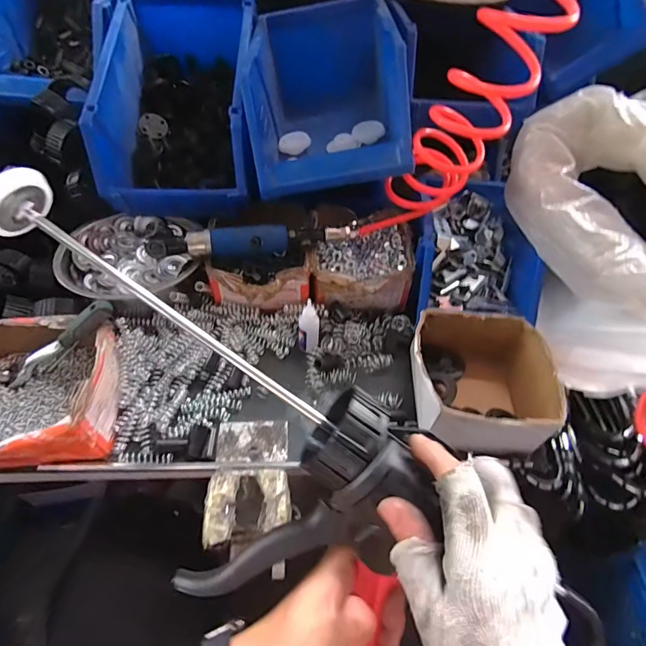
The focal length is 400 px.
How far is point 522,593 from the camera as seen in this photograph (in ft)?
0.638

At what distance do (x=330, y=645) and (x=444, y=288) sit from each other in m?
0.425

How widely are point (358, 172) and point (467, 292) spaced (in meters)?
0.213

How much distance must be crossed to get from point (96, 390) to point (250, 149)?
0.336 m

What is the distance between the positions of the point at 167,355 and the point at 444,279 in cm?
37.7

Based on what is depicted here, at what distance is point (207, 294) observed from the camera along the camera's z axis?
1.739ft

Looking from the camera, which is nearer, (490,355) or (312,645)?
(312,645)

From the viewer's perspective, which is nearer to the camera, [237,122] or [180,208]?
[237,122]

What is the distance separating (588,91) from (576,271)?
0.220 m

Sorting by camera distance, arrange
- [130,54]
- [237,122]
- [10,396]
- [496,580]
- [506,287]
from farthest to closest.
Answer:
[130,54]
[506,287]
[237,122]
[10,396]
[496,580]

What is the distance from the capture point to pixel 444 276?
552 millimetres

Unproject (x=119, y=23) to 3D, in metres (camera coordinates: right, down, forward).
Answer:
(-0.294, -0.433, 0.574)

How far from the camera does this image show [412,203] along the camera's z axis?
1.781 feet

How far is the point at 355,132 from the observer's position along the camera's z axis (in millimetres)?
593

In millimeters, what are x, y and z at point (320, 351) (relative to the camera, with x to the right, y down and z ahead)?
(-3, 36, 503)

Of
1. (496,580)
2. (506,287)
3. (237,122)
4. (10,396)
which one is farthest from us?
(506,287)

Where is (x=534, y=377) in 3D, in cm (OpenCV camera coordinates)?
(24.0, 6.1, 45.0)

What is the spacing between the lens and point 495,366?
51.9 centimetres

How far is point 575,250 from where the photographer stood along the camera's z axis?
42.8 centimetres

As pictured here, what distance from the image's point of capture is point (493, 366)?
1.710ft

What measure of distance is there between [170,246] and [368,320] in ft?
0.885

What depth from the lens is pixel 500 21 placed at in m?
0.391

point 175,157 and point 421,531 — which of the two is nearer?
point 421,531
